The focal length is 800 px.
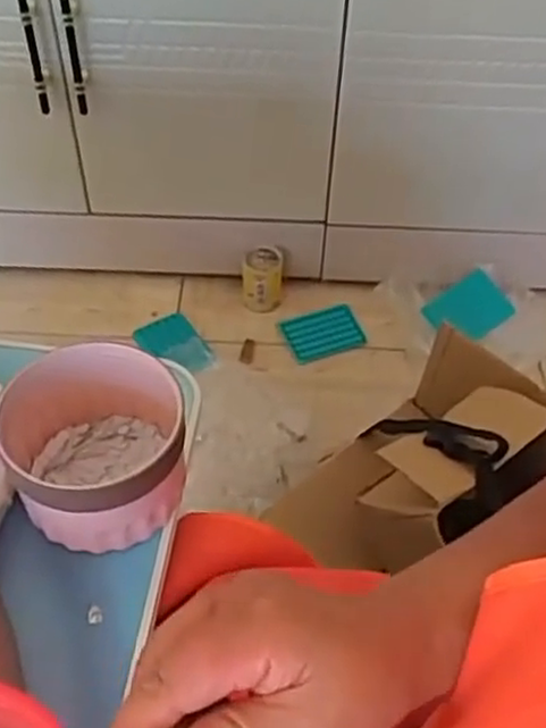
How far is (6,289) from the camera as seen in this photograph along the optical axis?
1.346m

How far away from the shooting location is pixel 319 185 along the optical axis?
1316 millimetres

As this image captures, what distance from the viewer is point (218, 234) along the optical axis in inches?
50.68

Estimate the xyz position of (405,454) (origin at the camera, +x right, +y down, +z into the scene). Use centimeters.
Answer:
(13.5, 9.3, 81.9)

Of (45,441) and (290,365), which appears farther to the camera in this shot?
(290,365)

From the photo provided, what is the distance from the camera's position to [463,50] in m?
1.030

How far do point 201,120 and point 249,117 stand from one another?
0.229ft

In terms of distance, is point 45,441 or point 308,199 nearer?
point 45,441

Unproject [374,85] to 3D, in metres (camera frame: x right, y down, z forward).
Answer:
(0.137, -0.377, 1.098)

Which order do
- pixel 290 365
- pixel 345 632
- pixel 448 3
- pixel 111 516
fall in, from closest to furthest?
pixel 345 632, pixel 111 516, pixel 448 3, pixel 290 365

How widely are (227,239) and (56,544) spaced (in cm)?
84.3

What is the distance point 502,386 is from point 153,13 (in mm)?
633

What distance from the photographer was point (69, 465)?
0.542 meters

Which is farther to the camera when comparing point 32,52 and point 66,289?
point 66,289

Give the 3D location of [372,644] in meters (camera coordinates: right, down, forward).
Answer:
(0.038, 0.107, 0.304)

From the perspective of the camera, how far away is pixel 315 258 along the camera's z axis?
1306mm

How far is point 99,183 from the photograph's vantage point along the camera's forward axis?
4.026ft

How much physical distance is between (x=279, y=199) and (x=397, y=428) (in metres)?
0.559

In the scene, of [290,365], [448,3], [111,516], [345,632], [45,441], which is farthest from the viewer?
[290,365]

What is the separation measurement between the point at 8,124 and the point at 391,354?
66.0cm

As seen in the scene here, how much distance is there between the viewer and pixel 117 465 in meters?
0.549

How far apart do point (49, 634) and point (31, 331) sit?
911 mm

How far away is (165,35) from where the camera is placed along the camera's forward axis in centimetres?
104.3
